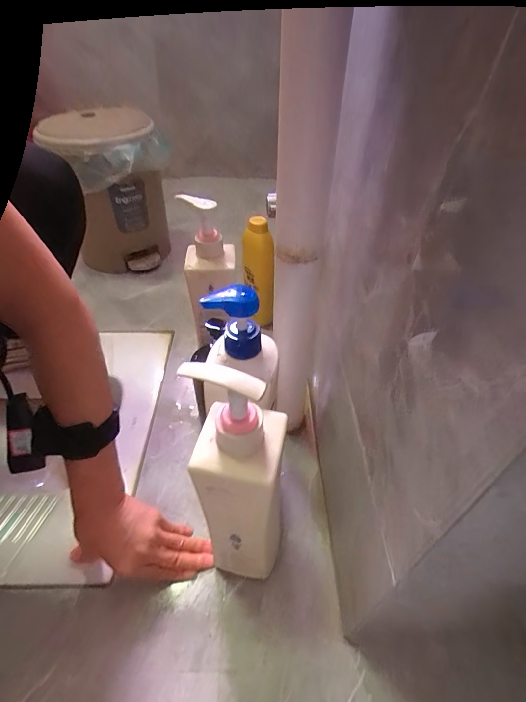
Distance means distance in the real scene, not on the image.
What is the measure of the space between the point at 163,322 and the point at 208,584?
483 mm

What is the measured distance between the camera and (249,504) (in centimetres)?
28.6

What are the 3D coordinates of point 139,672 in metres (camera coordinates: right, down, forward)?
(-0.117, 0.304, 0.348)

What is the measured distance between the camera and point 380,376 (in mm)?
267

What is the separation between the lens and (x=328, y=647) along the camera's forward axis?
0.364 m

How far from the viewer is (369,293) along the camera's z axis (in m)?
0.297

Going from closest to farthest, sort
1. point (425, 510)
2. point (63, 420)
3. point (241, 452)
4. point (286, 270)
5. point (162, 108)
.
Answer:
point (425, 510), point (241, 452), point (63, 420), point (286, 270), point (162, 108)

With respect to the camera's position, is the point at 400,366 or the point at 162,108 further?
the point at 162,108

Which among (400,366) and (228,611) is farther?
(228,611)

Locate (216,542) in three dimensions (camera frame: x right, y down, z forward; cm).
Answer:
(-4.5, 18.6, 35.7)

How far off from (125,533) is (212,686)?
161 mm

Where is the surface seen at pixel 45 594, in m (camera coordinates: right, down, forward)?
(-0.235, 0.263, 0.398)

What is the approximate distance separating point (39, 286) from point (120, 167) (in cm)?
52.7

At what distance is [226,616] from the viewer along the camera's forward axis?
38.1cm

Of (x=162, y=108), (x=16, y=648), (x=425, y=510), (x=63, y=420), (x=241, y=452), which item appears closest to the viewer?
(x=425, y=510)

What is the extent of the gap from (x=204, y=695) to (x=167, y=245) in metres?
0.857

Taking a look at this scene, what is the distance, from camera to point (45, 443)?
341 mm

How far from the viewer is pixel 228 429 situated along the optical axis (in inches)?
10.23

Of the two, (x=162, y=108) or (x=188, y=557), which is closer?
(x=188, y=557)

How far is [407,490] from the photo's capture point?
0.731 ft

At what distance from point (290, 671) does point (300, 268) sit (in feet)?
1.642

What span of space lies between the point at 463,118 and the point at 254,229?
0.473m

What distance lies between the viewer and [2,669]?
352mm
